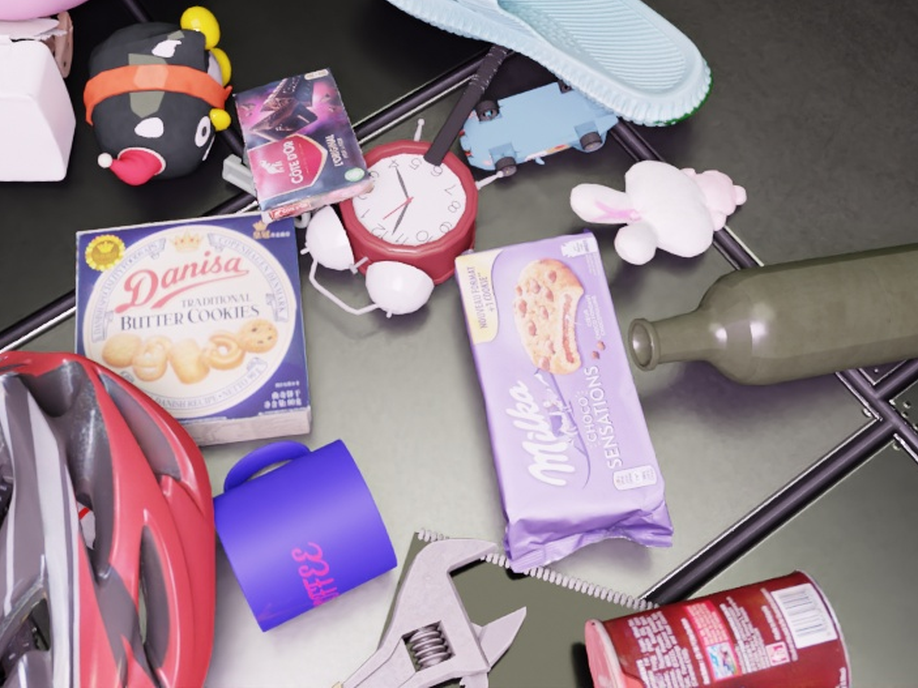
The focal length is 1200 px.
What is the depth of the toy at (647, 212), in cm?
80.3
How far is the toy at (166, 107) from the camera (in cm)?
82.0
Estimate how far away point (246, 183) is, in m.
0.814
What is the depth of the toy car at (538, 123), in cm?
84.5
